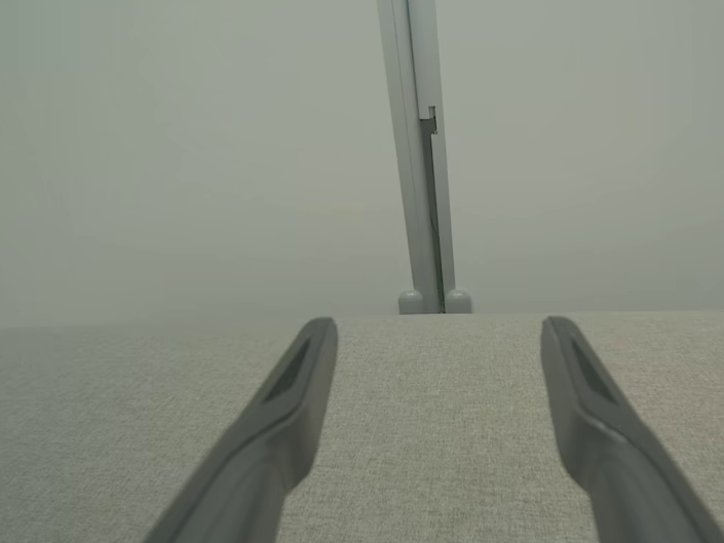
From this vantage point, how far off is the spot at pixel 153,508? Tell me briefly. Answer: Around 25.9cm.
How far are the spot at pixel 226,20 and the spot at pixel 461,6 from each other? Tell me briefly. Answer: 29.9cm
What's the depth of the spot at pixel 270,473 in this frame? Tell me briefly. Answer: 7.4cm from the camera.
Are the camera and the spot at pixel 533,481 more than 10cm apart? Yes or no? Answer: yes
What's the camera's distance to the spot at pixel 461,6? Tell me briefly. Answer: Close to 59.7cm.
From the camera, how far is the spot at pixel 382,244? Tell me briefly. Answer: 74.7cm from the camera.
